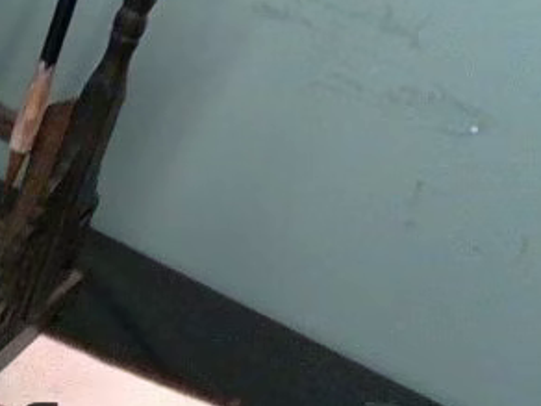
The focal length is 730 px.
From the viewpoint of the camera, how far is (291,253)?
42.3 cm

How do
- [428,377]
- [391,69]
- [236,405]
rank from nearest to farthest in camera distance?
[236,405], [391,69], [428,377]

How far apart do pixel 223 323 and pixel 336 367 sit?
0.069 meters

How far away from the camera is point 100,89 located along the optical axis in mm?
270

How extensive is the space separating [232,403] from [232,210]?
0.121 m

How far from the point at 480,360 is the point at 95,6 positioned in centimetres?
29.5

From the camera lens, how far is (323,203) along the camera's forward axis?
411 millimetres

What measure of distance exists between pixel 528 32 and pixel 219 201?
18.1 cm

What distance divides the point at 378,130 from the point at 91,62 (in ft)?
0.544

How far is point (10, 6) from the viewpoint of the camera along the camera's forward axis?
0.407 metres

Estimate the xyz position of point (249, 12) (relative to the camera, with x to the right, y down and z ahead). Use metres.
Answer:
(-0.012, -0.101, 0.385)

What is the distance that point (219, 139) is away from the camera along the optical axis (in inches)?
16.11

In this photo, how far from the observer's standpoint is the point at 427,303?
1.384 ft

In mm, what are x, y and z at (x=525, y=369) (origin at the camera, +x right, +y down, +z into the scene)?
(140, 93, 426)

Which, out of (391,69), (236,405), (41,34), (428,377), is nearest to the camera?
(236,405)

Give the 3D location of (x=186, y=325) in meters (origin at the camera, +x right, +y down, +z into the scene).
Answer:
(-0.046, 0.066, 0.394)

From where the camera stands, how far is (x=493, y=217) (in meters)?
0.401

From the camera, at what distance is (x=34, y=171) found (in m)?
0.283

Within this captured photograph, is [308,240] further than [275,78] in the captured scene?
Yes

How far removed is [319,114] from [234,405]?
158 millimetres

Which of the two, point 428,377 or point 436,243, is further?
point 428,377

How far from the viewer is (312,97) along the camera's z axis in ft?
1.292
